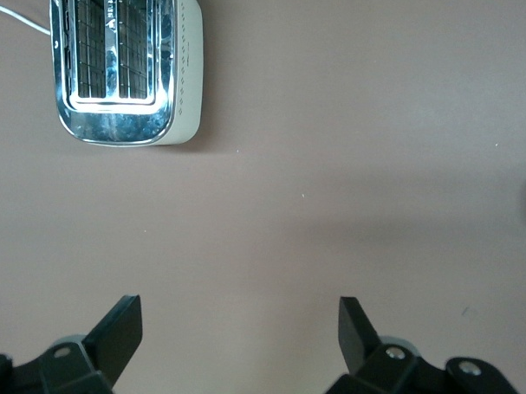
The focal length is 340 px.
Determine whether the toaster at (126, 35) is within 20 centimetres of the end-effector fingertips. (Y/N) N
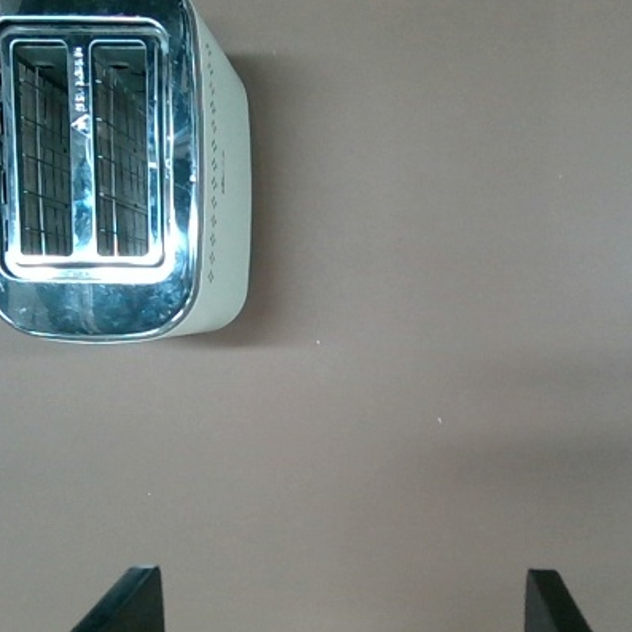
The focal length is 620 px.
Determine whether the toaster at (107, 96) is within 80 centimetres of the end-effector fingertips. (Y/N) Y
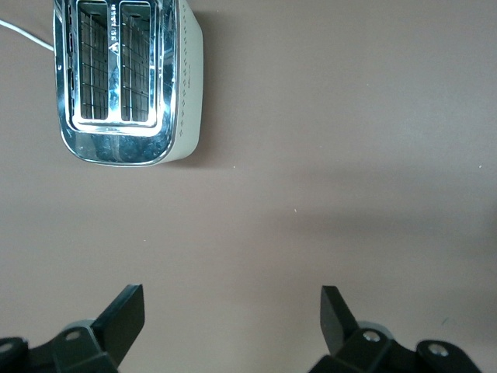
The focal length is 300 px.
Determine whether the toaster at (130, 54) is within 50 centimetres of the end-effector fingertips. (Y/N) Y
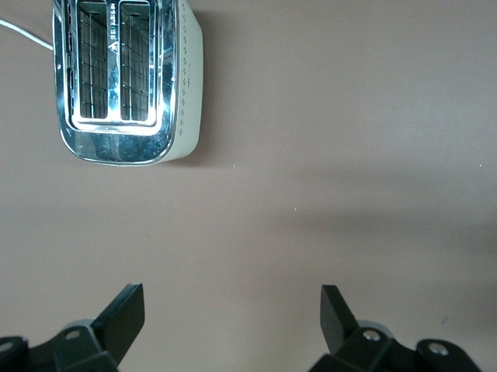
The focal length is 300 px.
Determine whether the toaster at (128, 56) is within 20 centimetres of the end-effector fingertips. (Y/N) N
